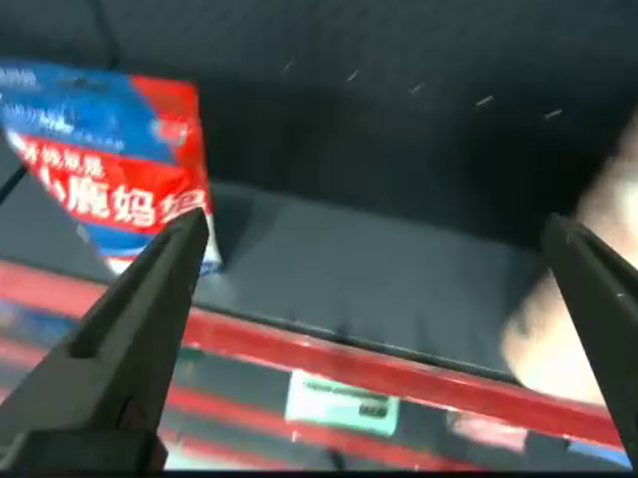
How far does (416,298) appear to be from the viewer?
378 millimetres

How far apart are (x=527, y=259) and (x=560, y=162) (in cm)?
13.8

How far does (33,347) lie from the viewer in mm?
733

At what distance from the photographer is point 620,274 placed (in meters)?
0.097

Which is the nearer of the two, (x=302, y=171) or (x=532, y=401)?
(x=532, y=401)

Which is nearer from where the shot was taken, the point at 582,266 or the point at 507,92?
the point at 582,266

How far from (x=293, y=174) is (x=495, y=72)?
0.756 feet

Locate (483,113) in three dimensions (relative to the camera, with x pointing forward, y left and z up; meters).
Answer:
(0.472, -0.180, 0.138)

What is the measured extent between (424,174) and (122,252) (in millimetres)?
294

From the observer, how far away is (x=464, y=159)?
46.5 centimetres

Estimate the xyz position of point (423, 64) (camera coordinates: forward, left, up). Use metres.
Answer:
(0.454, -0.109, 0.182)

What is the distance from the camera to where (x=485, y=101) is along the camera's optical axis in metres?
0.463

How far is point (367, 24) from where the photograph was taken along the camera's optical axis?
43.9 cm

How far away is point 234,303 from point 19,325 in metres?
0.569

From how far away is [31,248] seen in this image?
399mm

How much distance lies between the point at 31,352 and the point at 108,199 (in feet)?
1.866

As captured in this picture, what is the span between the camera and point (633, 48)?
38.3cm

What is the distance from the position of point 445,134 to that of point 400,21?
0.419 feet

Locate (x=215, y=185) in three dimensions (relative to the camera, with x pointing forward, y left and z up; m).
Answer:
(0.449, 0.103, 0.054)

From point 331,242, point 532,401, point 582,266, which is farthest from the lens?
point 331,242

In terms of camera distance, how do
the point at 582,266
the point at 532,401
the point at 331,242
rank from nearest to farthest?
1. the point at 582,266
2. the point at 532,401
3. the point at 331,242

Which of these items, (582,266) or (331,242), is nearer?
(582,266)

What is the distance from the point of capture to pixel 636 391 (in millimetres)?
85
